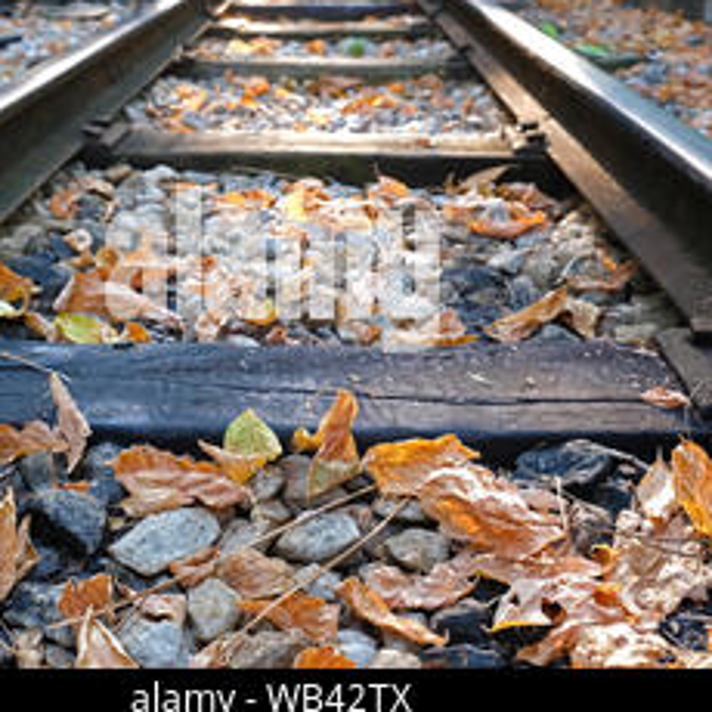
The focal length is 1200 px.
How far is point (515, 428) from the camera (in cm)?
88.4
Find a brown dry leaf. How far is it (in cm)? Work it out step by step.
Pixel: (171, 481)
Edge pixels: (112, 472), (246, 493)
Size in the image = sqrt((246 - 112)^2 + (493 - 472)^2) = 136 px
True size ≈ 9.5 cm
Depth = focal length * true size / size in the image = 1200 * 9.5 / 136 = 83.8 cm
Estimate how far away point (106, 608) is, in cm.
75.3
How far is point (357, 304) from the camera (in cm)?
116.0
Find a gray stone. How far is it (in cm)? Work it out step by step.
Pixel: (165, 540)
Edge pixels: (112, 555), (218, 521)
Size in the image = sqrt((218 - 112)^2 + (555 - 521)^2) = 111 px
True size ≈ 7.4 cm
Depth = focal length * true size / size in the image = 1200 * 7.4 / 111 = 80.0 cm
